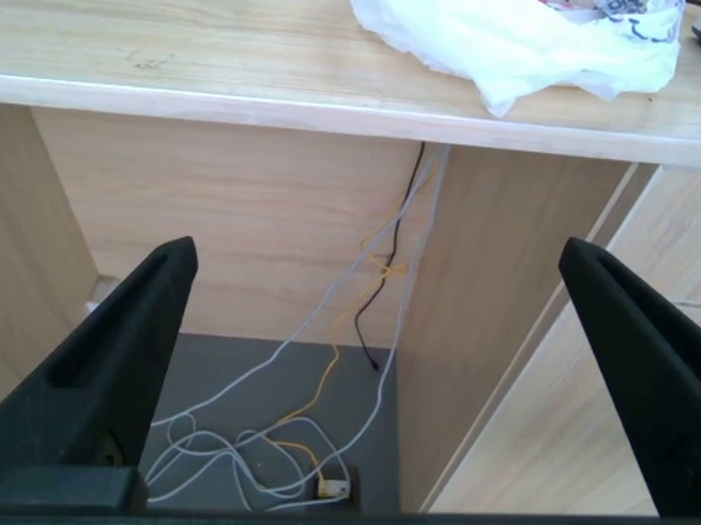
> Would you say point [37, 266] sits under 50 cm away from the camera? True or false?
False.
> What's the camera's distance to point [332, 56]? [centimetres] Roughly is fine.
Depth: 35 cm.
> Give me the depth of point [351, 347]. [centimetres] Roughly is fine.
130 cm from the camera.
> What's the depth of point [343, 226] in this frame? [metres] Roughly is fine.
Approximately 1.01 m.
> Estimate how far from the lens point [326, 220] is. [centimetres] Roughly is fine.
Roughly 100 cm from the viewpoint.
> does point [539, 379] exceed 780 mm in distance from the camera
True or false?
False.
